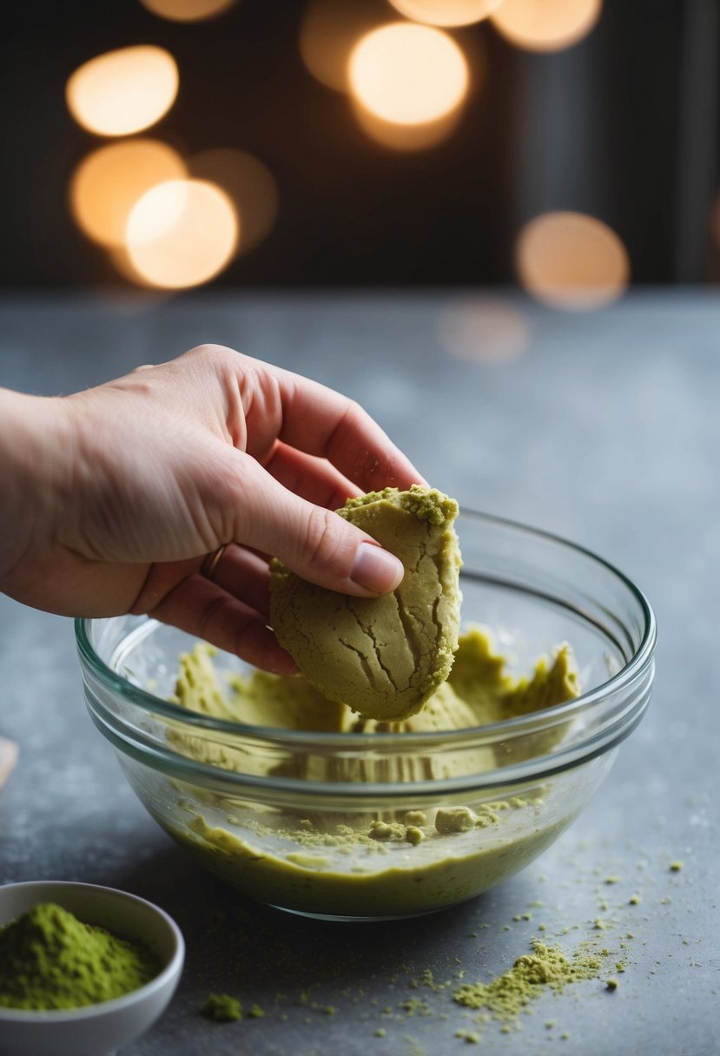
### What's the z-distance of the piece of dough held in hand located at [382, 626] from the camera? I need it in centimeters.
63.0 cm.

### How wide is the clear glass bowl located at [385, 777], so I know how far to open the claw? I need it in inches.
7.0 in.

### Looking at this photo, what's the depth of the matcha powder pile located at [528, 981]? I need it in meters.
0.597 m.

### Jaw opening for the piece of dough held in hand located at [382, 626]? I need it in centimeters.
7.3 cm.

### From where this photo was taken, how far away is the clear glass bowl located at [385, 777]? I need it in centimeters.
58.7 cm.

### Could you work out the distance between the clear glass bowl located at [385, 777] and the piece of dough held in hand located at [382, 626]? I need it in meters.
0.065 m.

